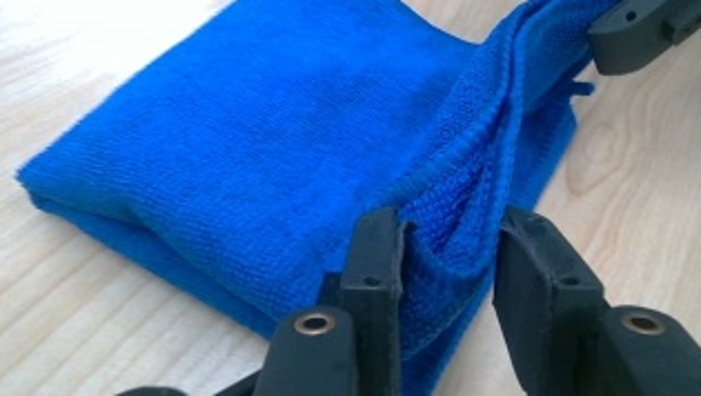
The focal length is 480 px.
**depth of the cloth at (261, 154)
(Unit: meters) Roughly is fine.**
0.15 meters

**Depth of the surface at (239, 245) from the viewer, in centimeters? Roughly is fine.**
13 centimeters

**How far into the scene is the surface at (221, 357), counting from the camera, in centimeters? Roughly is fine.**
14 centimeters

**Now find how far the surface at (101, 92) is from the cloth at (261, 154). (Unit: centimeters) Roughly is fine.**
9 centimeters

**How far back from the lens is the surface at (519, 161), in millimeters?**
176 millimeters

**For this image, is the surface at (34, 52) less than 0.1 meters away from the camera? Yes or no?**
no

